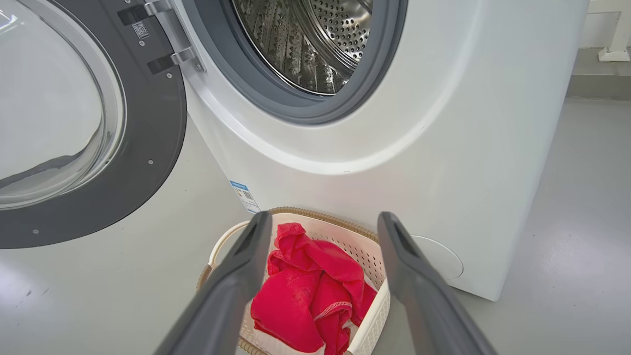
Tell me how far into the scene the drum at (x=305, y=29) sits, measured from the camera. 28.6 inches
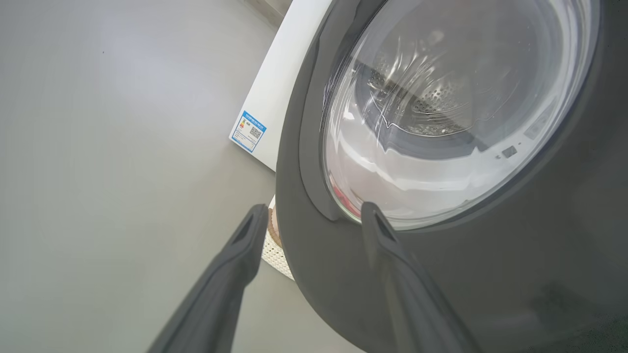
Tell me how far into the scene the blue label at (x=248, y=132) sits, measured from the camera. 25.9 inches
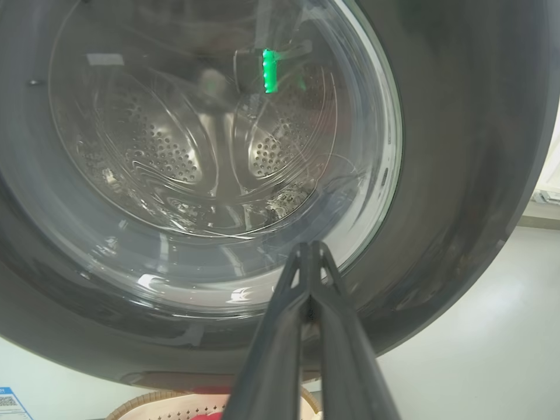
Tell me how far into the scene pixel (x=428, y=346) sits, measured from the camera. 28.8 inches
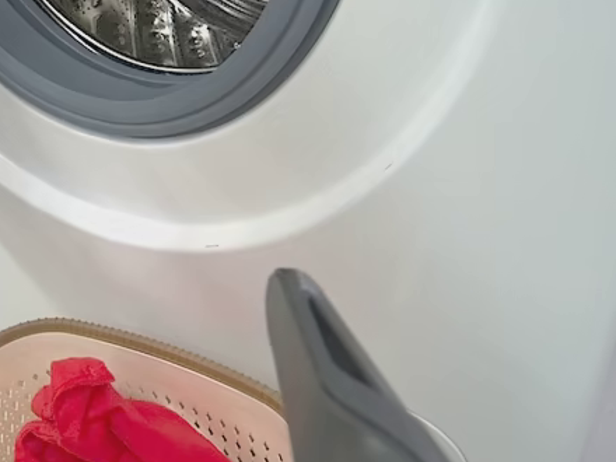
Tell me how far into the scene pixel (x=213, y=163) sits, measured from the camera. 18.4 inches
